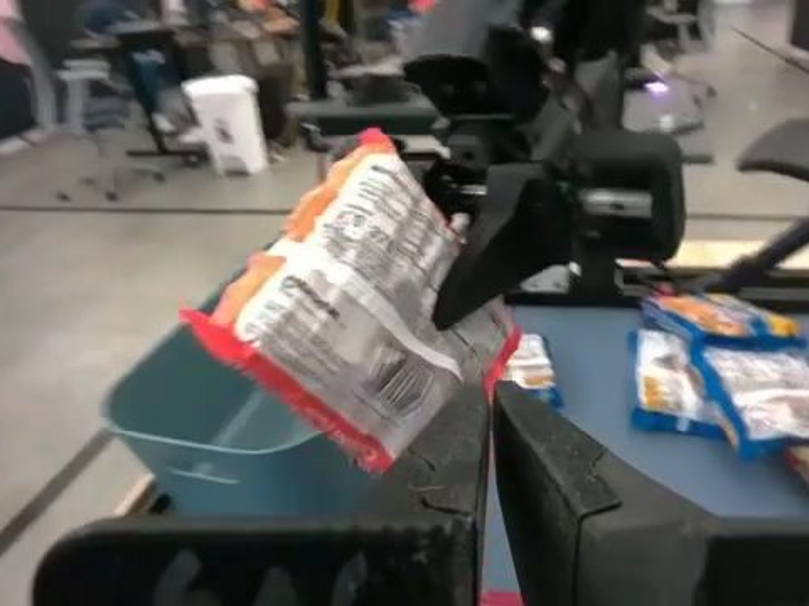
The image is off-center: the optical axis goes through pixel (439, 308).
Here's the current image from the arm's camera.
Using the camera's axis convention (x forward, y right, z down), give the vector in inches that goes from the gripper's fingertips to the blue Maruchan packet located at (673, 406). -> (14.4, 7.7, 2.6)
